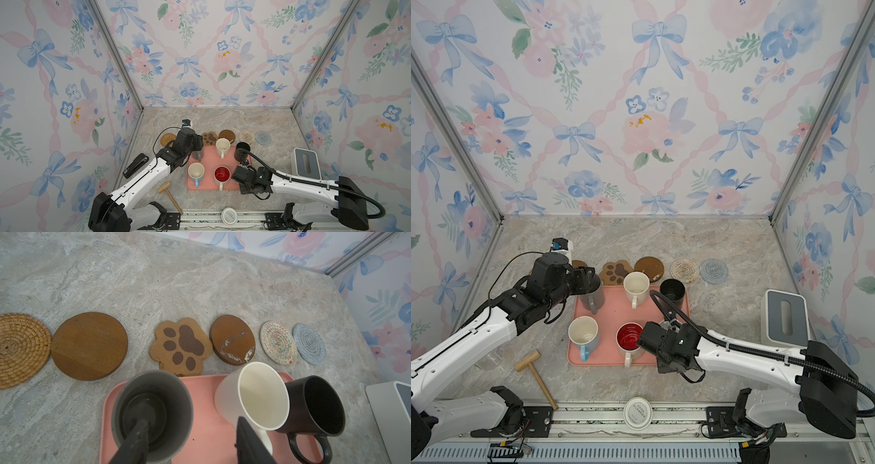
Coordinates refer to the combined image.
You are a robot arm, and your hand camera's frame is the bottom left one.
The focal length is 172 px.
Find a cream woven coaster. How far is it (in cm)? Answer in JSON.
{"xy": [279, 342], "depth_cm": 40.4}
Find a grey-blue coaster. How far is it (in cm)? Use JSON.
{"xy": [309, 343], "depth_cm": 43.3}
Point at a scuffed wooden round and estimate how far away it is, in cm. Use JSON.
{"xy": [232, 342], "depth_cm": 35.8}
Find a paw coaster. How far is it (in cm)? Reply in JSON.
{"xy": [181, 344], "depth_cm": 32.6}
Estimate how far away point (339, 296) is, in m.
0.588
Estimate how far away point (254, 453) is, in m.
0.069
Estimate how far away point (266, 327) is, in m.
0.410
